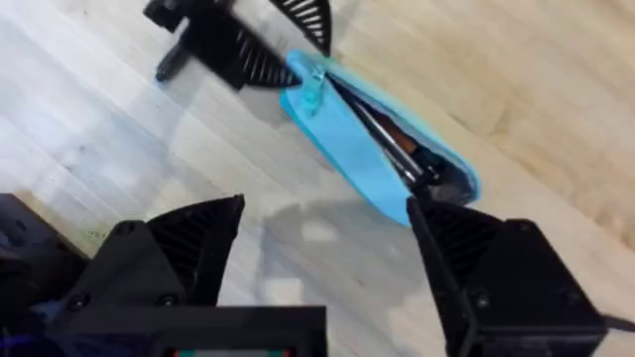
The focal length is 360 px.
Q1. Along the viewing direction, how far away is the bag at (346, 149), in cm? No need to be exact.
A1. The depth is 34 cm.

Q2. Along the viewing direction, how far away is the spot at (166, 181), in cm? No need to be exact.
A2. The depth is 41 cm.

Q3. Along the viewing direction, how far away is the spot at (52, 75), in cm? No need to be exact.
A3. The depth is 42 cm.

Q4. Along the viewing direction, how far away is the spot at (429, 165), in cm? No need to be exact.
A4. The depth is 38 cm.

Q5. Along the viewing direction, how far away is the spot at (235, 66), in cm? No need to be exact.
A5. The depth is 27 cm.

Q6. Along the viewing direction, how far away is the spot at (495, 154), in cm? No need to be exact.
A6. The depth is 41 cm.

